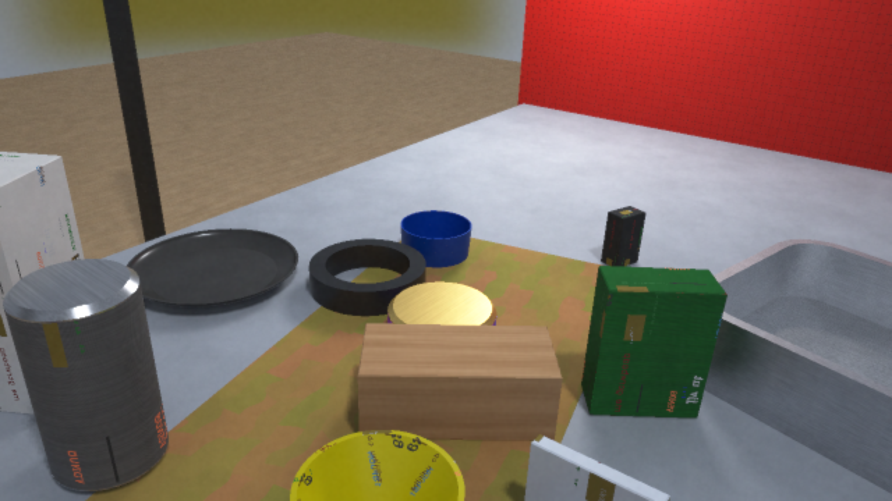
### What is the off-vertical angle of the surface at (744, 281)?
approx. 0°

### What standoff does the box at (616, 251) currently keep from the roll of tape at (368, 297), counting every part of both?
approx. 0.18 metres

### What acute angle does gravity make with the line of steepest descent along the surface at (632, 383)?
approx. 0°

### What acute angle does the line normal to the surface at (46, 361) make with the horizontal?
approx. 0°

